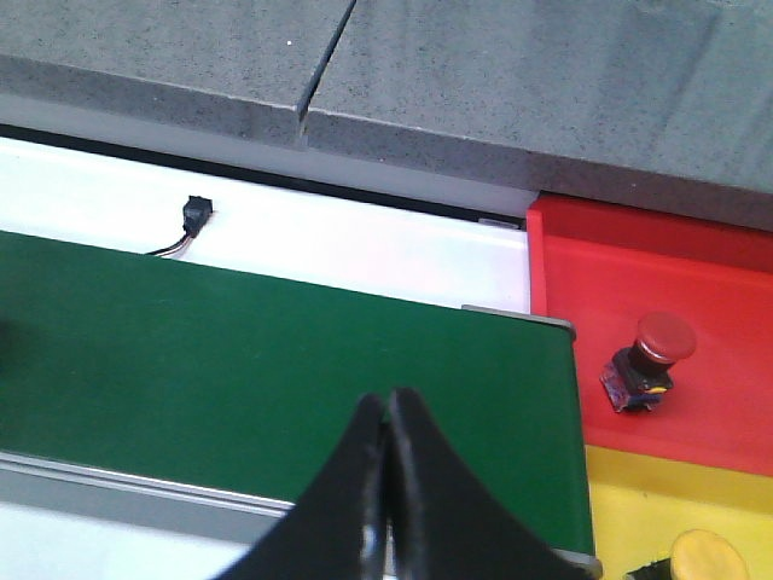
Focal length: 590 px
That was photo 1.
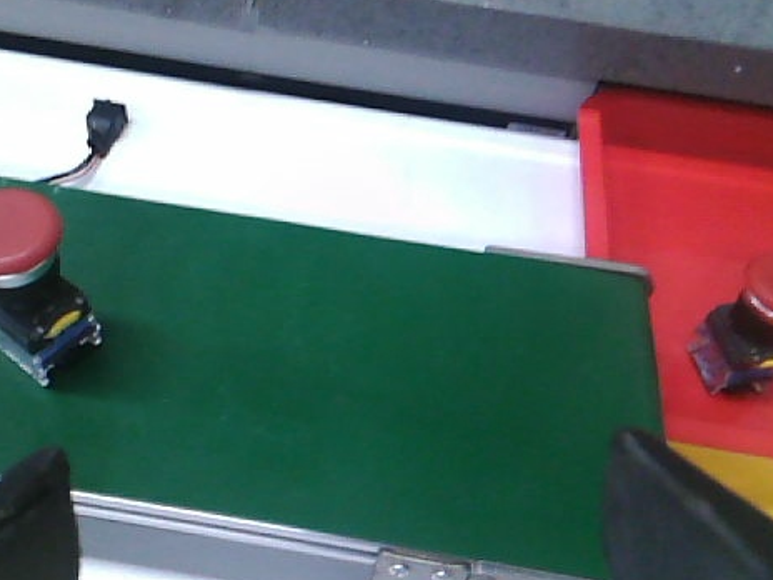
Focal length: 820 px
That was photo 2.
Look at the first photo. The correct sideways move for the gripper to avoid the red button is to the left.
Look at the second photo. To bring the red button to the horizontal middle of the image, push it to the right.
